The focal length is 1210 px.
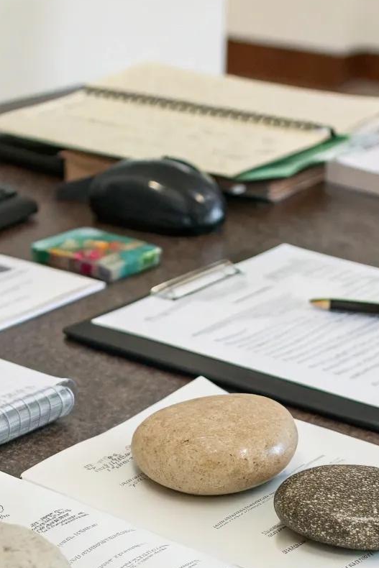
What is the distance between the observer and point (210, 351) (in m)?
0.79

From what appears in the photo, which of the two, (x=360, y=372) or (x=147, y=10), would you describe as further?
(x=147, y=10)

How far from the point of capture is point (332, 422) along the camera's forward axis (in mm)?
710

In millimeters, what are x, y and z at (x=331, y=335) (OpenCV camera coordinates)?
(97, 35, 826)

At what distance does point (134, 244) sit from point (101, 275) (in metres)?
0.05

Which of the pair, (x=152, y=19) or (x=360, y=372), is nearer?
(x=360, y=372)

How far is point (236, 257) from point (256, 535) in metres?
0.42

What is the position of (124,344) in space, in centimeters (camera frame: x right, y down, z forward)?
(-4, 4, 80)

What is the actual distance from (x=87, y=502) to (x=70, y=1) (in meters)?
1.09

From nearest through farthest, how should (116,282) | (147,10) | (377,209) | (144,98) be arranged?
(116,282)
(377,209)
(144,98)
(147,10)

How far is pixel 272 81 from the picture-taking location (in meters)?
4.91

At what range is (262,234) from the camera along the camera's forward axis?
3.43 ft

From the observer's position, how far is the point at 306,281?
0.93 meters

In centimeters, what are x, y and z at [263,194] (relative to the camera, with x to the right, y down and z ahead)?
(7, -8, 113)

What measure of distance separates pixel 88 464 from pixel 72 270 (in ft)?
1.07

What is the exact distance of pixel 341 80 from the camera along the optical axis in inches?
186

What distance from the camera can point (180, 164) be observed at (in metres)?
1.05

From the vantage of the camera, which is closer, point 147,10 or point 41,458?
point 41,458

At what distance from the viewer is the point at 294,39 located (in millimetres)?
4803

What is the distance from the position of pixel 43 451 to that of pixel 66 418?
0.14 feet

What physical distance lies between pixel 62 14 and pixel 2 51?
4.3 inches

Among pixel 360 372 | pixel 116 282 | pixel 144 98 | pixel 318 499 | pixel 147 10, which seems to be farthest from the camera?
pixel 147 10

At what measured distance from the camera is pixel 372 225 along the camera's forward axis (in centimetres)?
108
